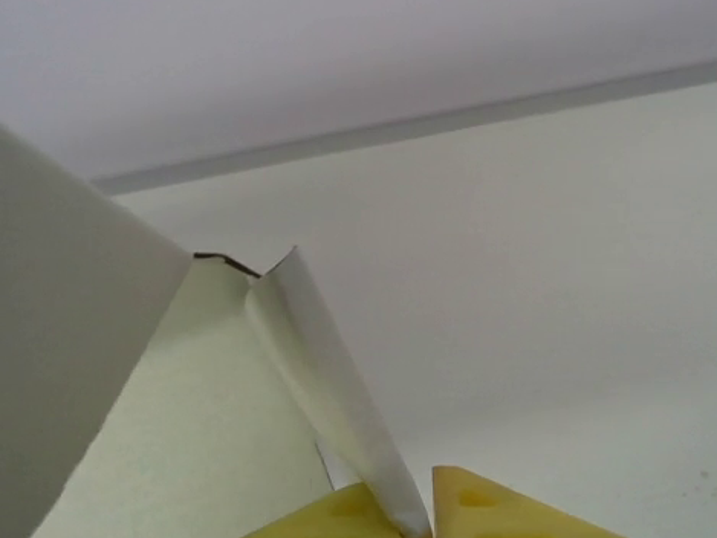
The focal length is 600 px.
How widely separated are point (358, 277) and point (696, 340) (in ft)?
0.65

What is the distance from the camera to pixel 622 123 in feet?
1.30

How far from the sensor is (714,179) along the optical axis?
350 millimetres

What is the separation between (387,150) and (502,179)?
91 millimetres

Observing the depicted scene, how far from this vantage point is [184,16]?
38.6 cm

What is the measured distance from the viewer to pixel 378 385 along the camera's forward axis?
1.099 feet

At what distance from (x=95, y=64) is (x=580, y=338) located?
0.36 metres

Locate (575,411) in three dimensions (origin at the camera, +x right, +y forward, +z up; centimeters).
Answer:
(11.1, 29.7, -7.3)

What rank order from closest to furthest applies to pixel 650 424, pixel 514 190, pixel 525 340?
pixel 650 424, pixel 525 340, pixel 514 190

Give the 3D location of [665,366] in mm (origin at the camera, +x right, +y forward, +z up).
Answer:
(159, 296, -50)

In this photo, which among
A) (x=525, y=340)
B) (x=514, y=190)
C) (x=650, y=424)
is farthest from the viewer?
(x=514, y=190)

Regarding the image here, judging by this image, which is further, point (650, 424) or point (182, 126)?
point (182, 126)

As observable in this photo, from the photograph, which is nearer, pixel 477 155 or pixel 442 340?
pixel 442 340

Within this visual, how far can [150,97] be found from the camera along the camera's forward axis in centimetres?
44.1

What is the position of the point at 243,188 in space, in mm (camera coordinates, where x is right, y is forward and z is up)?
(-85, 456, 60)

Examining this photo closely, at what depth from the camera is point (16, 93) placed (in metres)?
0.44

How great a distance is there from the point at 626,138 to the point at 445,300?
0.558ft

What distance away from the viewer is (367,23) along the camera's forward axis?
0.39m

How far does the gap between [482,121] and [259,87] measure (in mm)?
163

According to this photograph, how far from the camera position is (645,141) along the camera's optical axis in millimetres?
380

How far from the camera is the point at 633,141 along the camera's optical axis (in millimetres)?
383

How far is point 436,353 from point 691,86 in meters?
0.27
